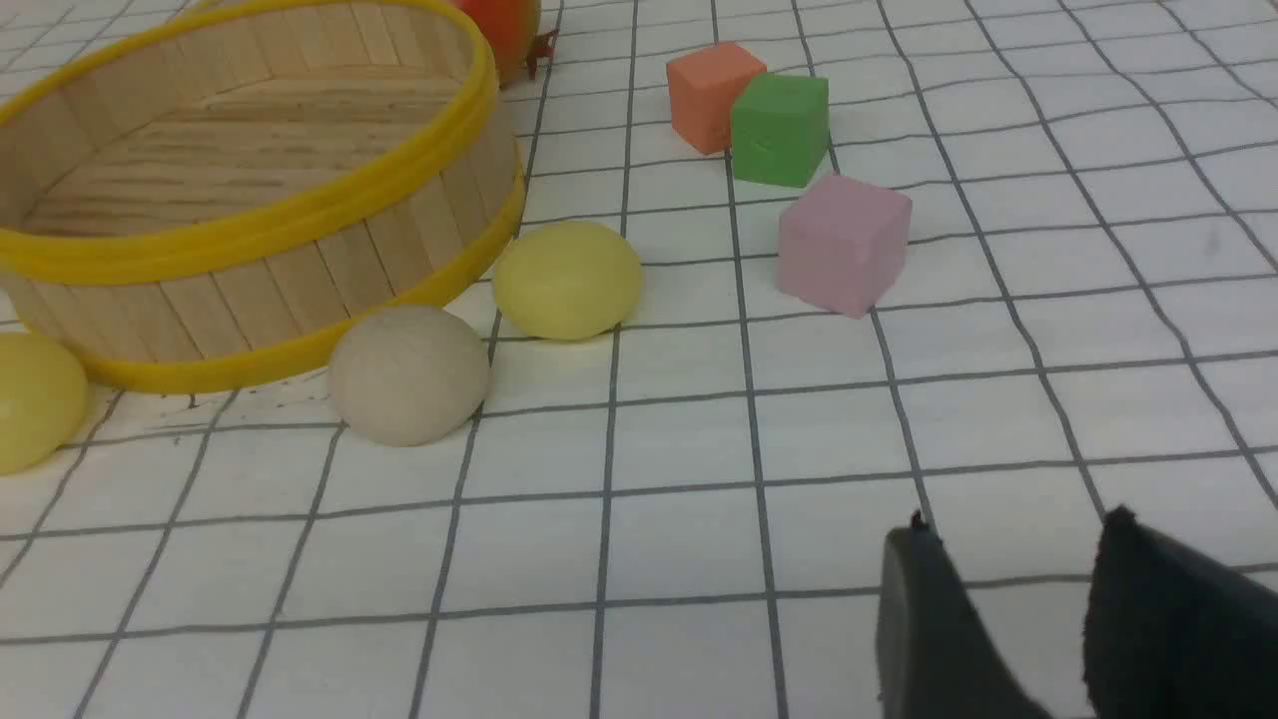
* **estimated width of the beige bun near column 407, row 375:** 5 cm
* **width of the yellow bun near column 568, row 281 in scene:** 5 cm
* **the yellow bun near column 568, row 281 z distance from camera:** 32 cm
